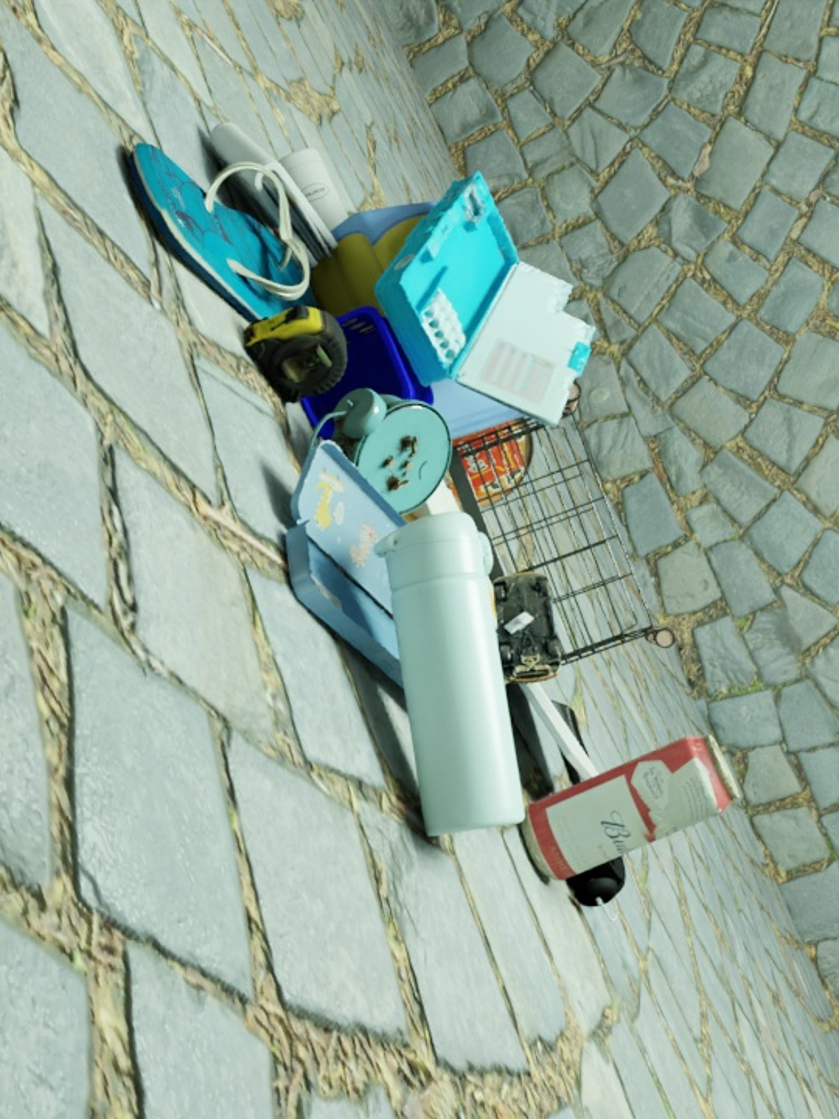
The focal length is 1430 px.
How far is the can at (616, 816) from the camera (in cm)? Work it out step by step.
Edge pixels: (529, 851), (728, 766)
Real size parallel to the image plane ≈ 17.4 cm
Size in pixels = sqrt((728 - 529)^2 + (851 - 766)^2) = 216 px
Distance = focal length * real size / size in pixels = 1430 * 17.4 / 216 = 115.2 cm
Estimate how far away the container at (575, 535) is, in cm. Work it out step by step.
Edge pixels: (522, 419), (588, 657)
Real size parallel to the image plane ≈ 21.9 cm
Size in pixels = sqrt((588 - 522)^2 + (657 - 419)^2) = 247 px
Distance = focal length * real size / size in pixels = 1430 * 21.9 / 247 = 126.8 cm
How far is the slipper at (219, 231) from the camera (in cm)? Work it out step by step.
Edge pixels: (128, 151), (304, 303)
Real size parallel to the image plane ≈ 17.3 cm
Size in pixels = sqrt((304 - 128)^2 + (303 - 151)^2) = 233 px
Distance = focal length * real size / size in pixels = 1430 * 17.3 / 233 = 106.2 cm
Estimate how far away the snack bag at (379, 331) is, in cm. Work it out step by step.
Edge pixels: (343, 223), (523, 417)
Real size parallel to the image plane ≈ 23.6 cm
Size in pixels = sqrt((523 - 343)^2 + (417 - 223)^2) = 265 px
Distance = focal length * real size / size in pixels = 1430 * 23.6 / 265 = 127.4 cm
